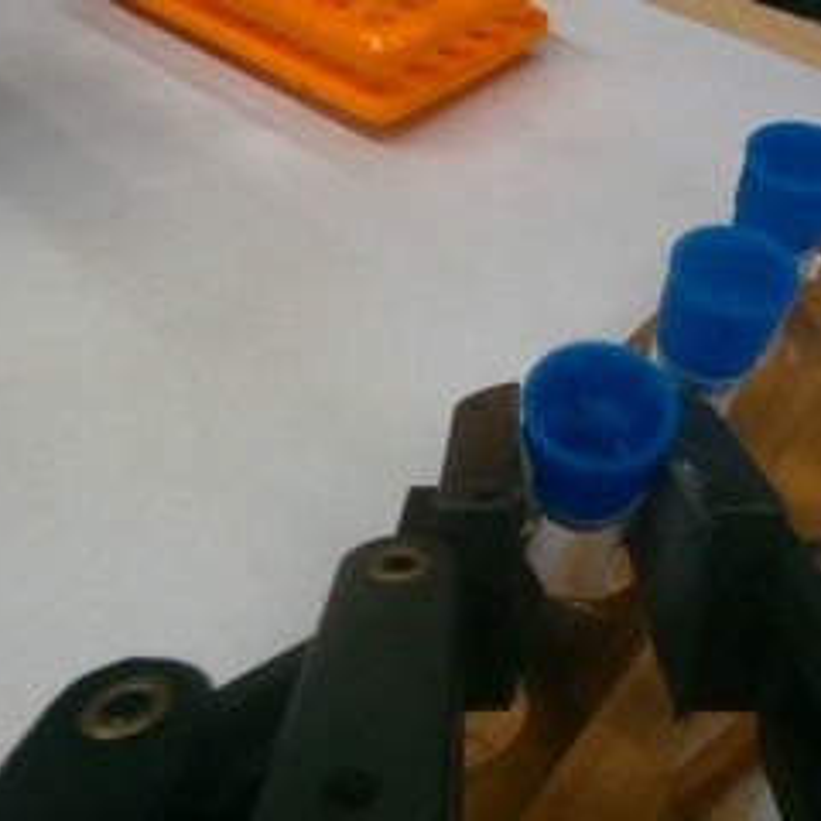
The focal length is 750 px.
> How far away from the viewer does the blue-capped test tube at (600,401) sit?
8.9 centimeters from the camera.
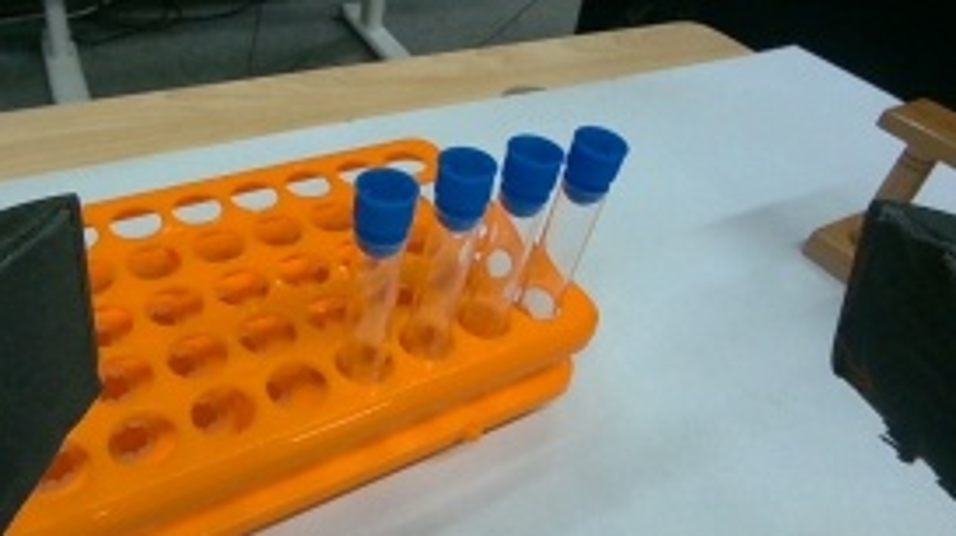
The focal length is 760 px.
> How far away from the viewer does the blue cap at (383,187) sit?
19.4 centimeters from the camera.
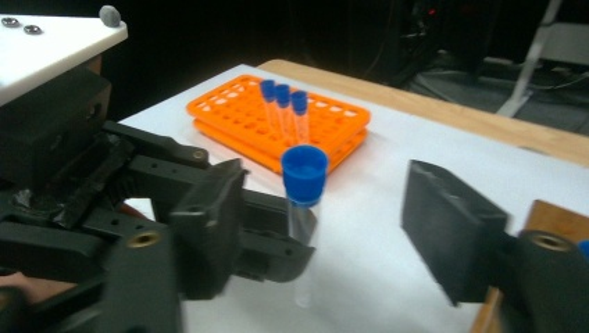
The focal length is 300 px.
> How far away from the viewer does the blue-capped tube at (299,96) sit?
28.4 centimeters from the camera.
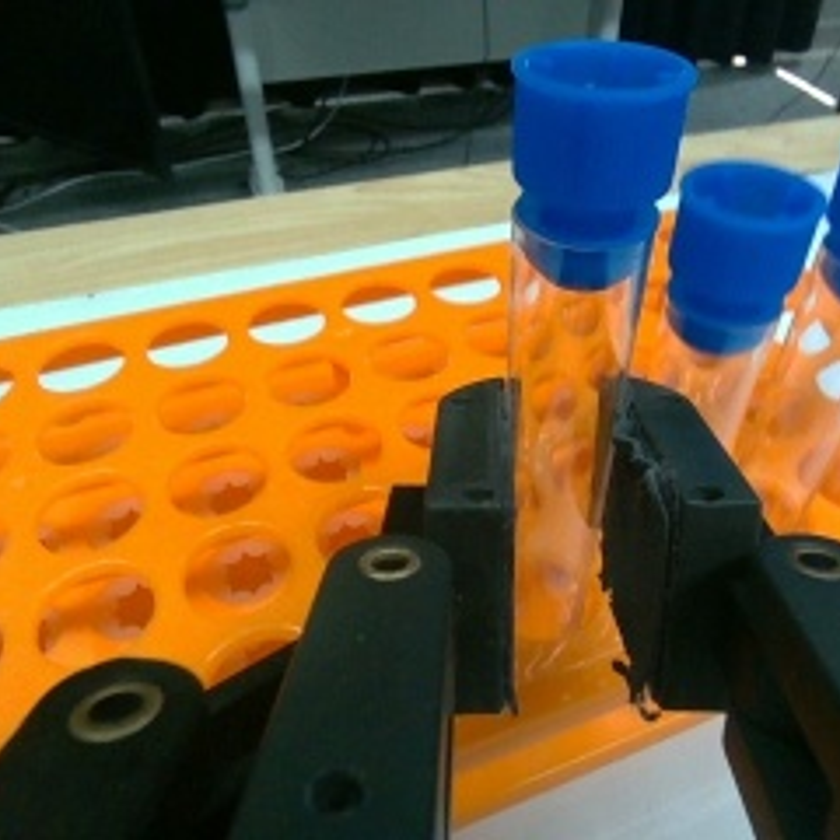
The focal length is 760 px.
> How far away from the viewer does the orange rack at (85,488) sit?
14.2 centimeters from the camera.
